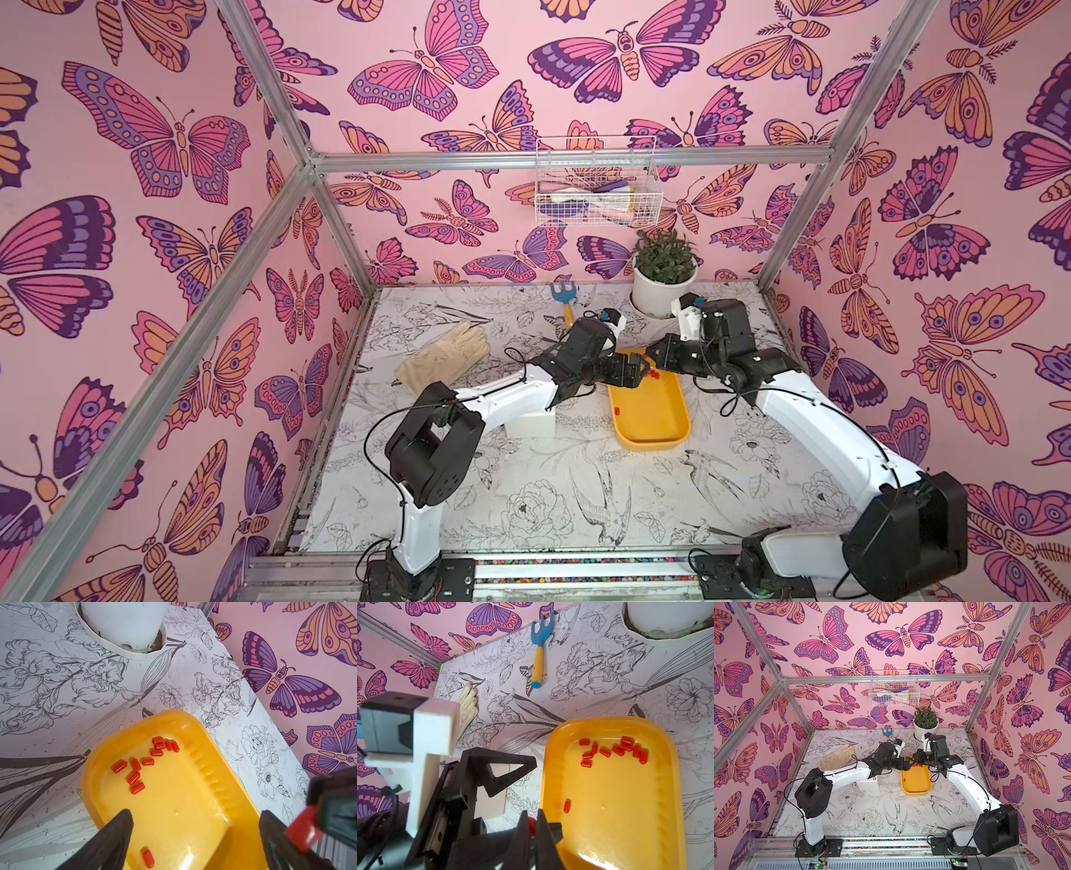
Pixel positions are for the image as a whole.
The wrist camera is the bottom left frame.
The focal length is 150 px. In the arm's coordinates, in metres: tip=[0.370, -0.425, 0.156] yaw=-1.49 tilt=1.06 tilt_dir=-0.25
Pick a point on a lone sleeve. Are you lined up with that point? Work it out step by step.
Lone sleeve: pixel (148, 858)
Spot straight below the gripper: (143, 820)
Gap right in the image ≈ 0.013 m
Gap up in the image ≈ -0.039 m
Image right, in the arm's axes = (cos(yaw), sin(yaw)) = (cos(-1.49), sin(-1.49)) = (0.081, -0.997)
Image up, in the arm's axes = (-sin(yaw), cos(yaw)) = (0.997, 0.081)
Move = gap right × image right + gap up × image up = 0.013 × (0.081, -0.997) + (-0.039) × (0.997, 0.081) = (-0.038, -0.016) m
New position = tip + move = (0.370, -0.425) + (-0.038, -0.016) = (0.332, -0.441) m
Length of the move = √((-0.038)² + (-0.016)²) = 0.041 m
Lined up (within 0.02 m)? 0.041 ≥ 0.02, so no
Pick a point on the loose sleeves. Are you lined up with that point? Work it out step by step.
Loose sleeves: pixel (147, 762)
Spot straight below the gripper: (143, 820)
Gap right in the image ≈ -0.008 m, after correcting for the viewing angle (in raw pixels, the point is right of the landing spot)
Gap up in the image ≈ 0.072 m
Image right, in the arm's axes = (cos(yaw), sin(yaw)) = (cos(-1.49), sin(-1.49)) = (0.081, -0.997)
Image up, in the arm's axes = (-sin(yaw), cos(yaw)) = (0.997, 0.081)
Move = gap right × image right + gap up × image up = -0.008 × (0.081, -0.997) + 0.072 × (0.997, 0.081) = (0.071, 0.014) m
New position = tip + move = (0.370, -0.425) + (0.071, 0.014) = (0.441, -0.411) m
Length of the move = √(0.071² + 0.014²) = 0.072 m
Lined up (within 0.02 m)? 0.072 ≥ 0.02, so no
